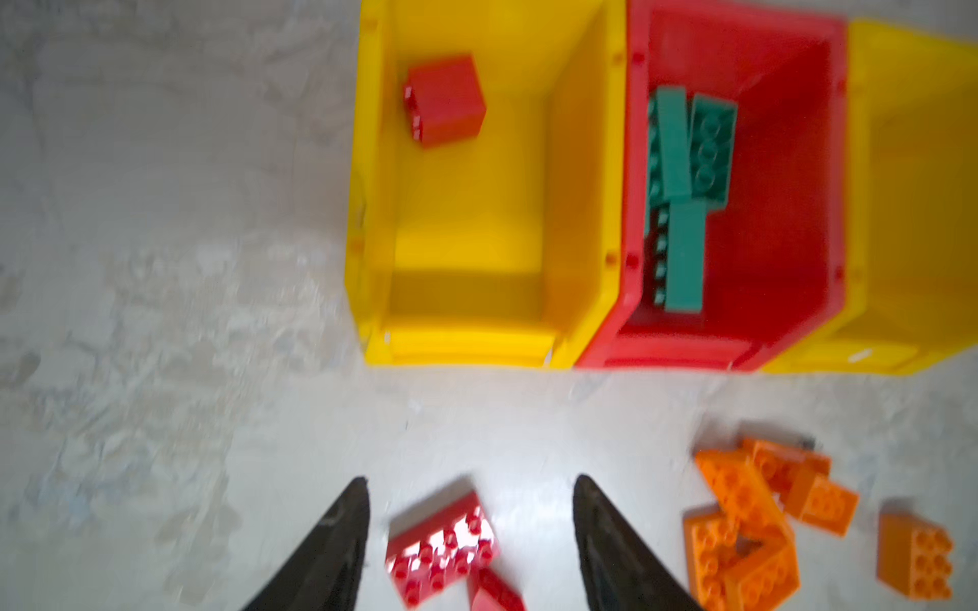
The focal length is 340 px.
Estimate from the photo: is the red bin at x=765, y=58 more than 10 cm from the gripper's fingertips in a straight line?
A: No
B: Yes
Answer: B: Yes
Horizontally, does moving the gripper right lead toward the yellow bin at x=484, y=230?
A: Yes
B: No
Answer: A: Yes
Name the horizontal side of the red lego at x=450, y=546, as seen in the picture, where the gripper is.
A: left
B: right
Answer: B: right
Should the gripper move down or up in the image to stay away from the green brick at x=714, y=113?
A: down
B: up
Answer: A: down
